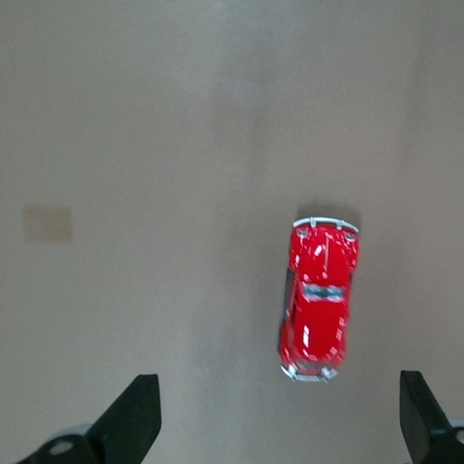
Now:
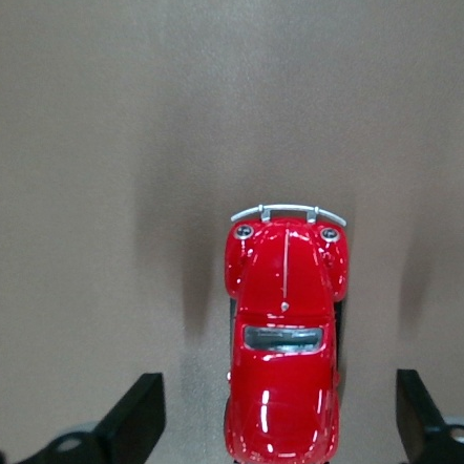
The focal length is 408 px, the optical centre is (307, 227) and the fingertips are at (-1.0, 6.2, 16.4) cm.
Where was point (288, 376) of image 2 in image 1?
[324, 312]
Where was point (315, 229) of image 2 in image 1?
[341, 233]
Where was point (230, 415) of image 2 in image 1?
[286, 335]
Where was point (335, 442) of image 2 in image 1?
[343, 356]
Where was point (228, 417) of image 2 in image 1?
[284, 337]
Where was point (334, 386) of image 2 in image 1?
[346, 322]
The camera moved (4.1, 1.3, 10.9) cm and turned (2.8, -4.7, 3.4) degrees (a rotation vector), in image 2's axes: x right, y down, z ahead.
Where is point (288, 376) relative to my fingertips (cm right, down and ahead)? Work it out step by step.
Match in image 1: (324, 312)
Lens distortion: small
Corrected for the turn = (324, 312) rotated by (-2.8, 4.7, -3.4) degrees = (364, 332)
Disparity in x = 364 - 288 = 76 px
Pixels from centre = 364 - 307 = 57 px
Depth = (focal length * move right - pixels from centre * move ahead) / disparity = (408 * 4.1 - 57 * 10.9) / 76 = (1672.8 - 621.3) / 76 = 1051.5 / 76 = 13.8 cm
Right of the camera = (x - centre x) * depth / focal length = (288 - 307) * 13.8 / 408 = -0.6 cm
Down from the camera = (y - centre y) * depth / focal length = (376 - 227) * 13.8 / 408 = 5.0 cm
From the fingertips = (right, down, depth) - fingertips = (-0.6, 5.0, 13.8) - (-1.0, 6.2, 16.4) = (0.4, -1.2, -2.6) cm
Would the fingertips close on that exact spot? maybe
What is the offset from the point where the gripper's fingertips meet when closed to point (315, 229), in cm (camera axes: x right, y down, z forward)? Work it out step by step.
Match in image 1: (341, 233)
Lens distortion: small
Corrected for the turn = (341, 233) rotated by (-2.8, 4.7, -3.4) degrees = (376, 250)
Disparity in x = 376 - 315 = 61 px
Pixels from centre = 376 - 307 = 69 px
Depth = (focal length * move right - pixels from centre * move ahead) / disparity = (408 * 4.1 - 69 * 10.9) / 61 = (1672.8 - 752.1) / 61 = 920.7 / 61 = 15.1 cm
Right of the camera = (x - centre x) * depth / focal length = (315 - 307) * 15.1 / 408 = 0.3 cm
Down from the camera = (y - centre y) * depth / focal length = (229 - 227) * 15.1 / 408 = 0.1 cm
From the fingertips = (right, down, depth) - fingertips = (0.3, 0.1, 15.1) - (-1.0, 6.2, 16.4) = (1.3, -6.1, -1.3) cm
Would the fingertips close on that exact spot? no
